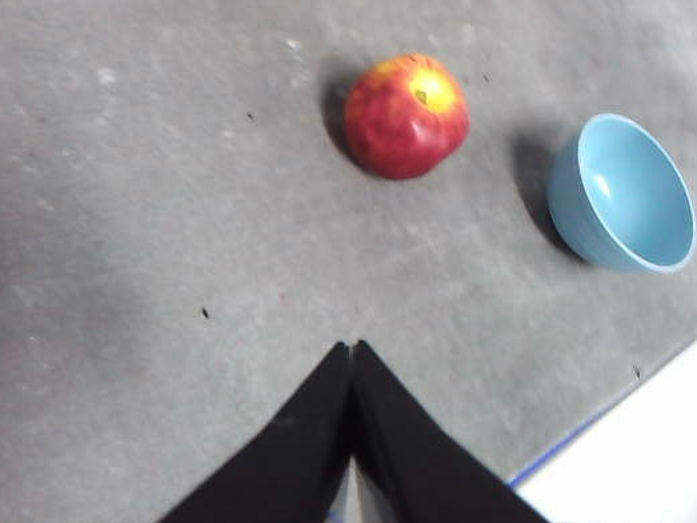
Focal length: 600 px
Operator: Relative to the gripper, how far over to the left or right is the bowl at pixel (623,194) (mm)?
Robot: 219 mm to the right.
Operator: Is the pointing axis of your fingers within 20 mm of the apple? Reply YES or NO.
Robot: NO.
Operator: What forward advance puts the fingertips level with the apple (mm)?
Robot: 249 mm.
Operator: Determine if the end effector, advanced 180 mm along its pointing direction, would still be short of the bowl. Reply YES or NO.
Robot: YES.
